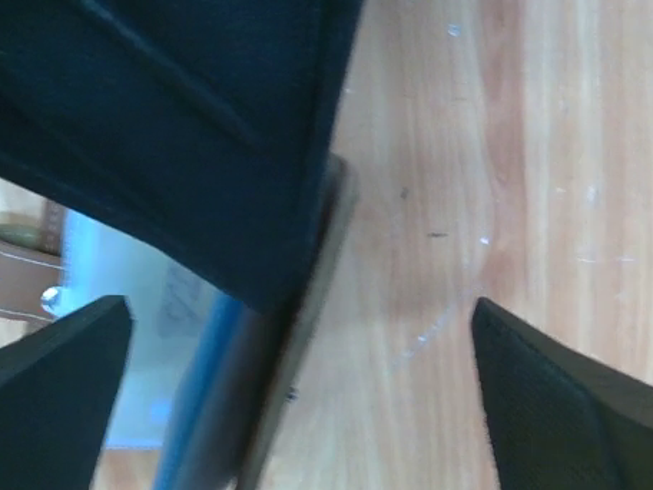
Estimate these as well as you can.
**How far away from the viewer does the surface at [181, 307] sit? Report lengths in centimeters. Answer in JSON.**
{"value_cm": 17.0}

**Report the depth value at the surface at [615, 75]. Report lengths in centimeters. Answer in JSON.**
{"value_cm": 20.0}

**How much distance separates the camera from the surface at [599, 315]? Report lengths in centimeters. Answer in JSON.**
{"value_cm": 22.5}

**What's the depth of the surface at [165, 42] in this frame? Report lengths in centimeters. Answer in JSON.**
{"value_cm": 7.3}

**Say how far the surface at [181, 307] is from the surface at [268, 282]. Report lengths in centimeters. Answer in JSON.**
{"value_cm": 7.2}

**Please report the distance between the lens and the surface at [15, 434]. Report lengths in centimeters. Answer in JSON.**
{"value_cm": 9.5}

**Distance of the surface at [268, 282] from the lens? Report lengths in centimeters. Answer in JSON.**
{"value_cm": 10.6}

